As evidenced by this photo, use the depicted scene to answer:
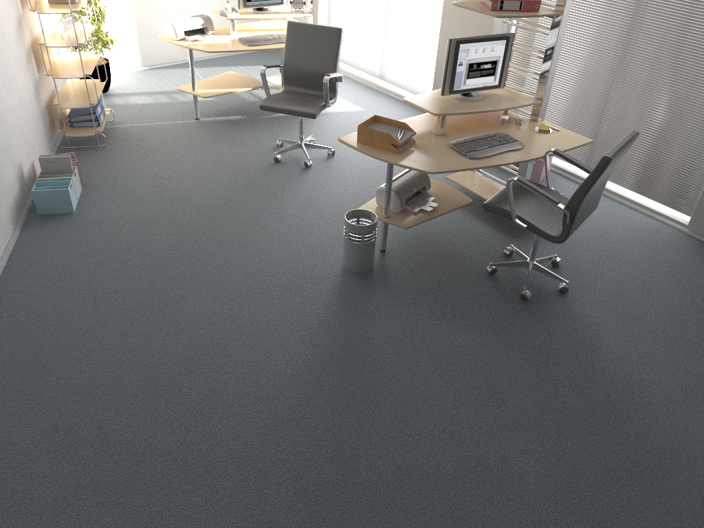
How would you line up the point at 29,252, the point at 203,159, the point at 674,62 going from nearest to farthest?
the point at 29,252 < the point at 674,62 < the point at 203,159

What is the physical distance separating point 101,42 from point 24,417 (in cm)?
447

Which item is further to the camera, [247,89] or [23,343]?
[247,89]

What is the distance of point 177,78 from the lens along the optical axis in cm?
691

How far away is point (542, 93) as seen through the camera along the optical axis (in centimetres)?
425

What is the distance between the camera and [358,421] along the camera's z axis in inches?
117

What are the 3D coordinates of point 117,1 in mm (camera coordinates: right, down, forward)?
(-2538, -2851, 6610)

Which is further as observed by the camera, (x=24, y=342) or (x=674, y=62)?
(x=674, y=62)

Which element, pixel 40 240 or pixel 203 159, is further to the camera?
pixel 203 159

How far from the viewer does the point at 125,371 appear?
318 cm

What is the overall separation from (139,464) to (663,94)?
4296 mm

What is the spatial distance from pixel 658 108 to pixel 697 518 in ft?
10.1

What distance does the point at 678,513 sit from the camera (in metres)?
2.64

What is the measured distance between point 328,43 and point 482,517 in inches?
153

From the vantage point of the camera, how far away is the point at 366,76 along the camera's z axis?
713 centimetres

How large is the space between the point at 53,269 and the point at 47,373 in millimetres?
956

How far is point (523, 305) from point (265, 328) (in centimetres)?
159

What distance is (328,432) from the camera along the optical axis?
2.92 m

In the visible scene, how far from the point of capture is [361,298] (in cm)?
378

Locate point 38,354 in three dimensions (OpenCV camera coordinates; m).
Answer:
(-1.67, 0.48, 3.25)

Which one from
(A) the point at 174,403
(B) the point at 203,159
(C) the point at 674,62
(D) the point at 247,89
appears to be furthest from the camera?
(D) the point at 247,89

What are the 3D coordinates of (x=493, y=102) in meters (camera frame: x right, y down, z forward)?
(0.97, -1.11, 4.20)

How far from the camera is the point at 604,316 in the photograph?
3744 millimetres
